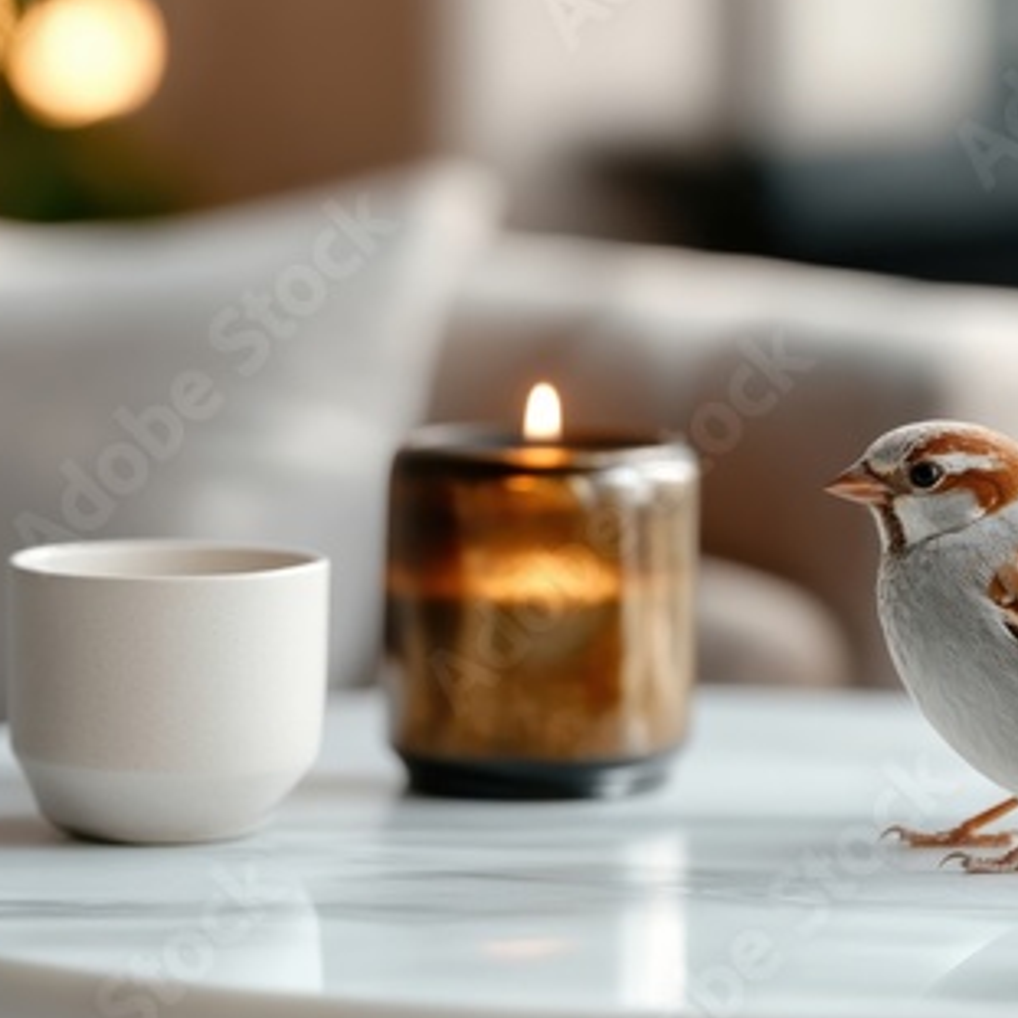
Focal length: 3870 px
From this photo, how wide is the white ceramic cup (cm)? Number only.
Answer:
7.2
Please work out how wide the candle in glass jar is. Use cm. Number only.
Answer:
7.4
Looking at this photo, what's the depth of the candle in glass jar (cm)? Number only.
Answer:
93.6
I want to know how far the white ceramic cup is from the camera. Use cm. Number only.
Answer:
86.0
